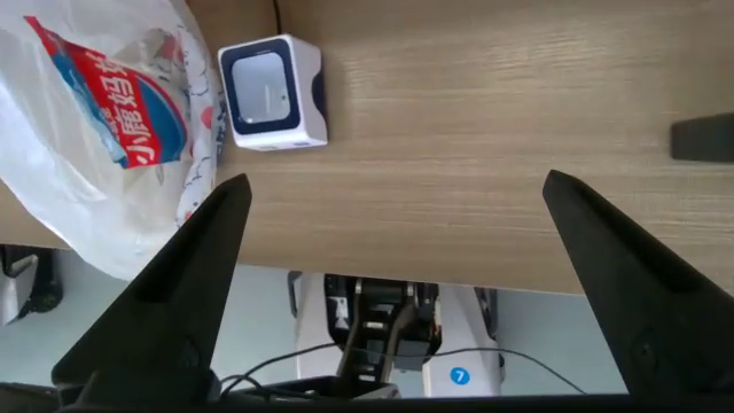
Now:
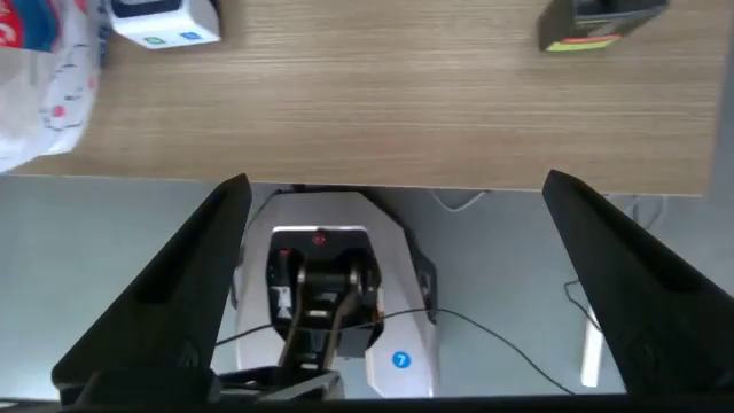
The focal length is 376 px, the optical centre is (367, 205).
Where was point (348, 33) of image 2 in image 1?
[453, 138]
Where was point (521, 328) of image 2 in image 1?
[612, 376]
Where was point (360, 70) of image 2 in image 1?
[467, 174]
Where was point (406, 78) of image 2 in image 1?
[516, 183]
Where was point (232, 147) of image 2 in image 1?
[337, 243]
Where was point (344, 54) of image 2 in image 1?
[450, 158]
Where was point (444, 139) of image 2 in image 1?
[558, 245]
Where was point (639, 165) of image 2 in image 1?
out of view
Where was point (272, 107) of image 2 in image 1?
[376, 207]
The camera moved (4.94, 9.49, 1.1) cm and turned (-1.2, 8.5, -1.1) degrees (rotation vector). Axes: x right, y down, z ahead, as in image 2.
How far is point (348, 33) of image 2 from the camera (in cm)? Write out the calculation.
Match in image 1: (453, 138)
Lens distortion: small
With the camera's turn undone = (453, 138) rotated by (1.2, -8.5, 1.1) degrees = (397, 133)
Parallax in y = 133 - 33 = 100 px
Pixels from centre = 133 - 205 = -72 px
Depth = (focal length · move down - pixels from centre · move ahead) / parallax = (376 · 9.49 - (-72) · 1.1) / 100 = (3568.24 - (-79.2)) / 100 = 3647.44 / 100 = 36.5 cm
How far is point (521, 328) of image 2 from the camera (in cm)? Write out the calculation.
Match in image 1: (612, 376)
Lens distortion: small
With the camera's turn undone = (612, 376) rotated by (1.2, -8.5, 1.1) degrees = (534, 358)
Parallax in y = 358 - 328 = 30 px
Pixels from centre = 358 - 205 = 153 px
Depth = (focal length · move down - pixels from centre · move ahead) / parallax = (376 · 9.49 - 153 · 1.1) / 30 = (3568.24 - 168.3) / 30 = 3399.94 / 30 = 113.3 cm
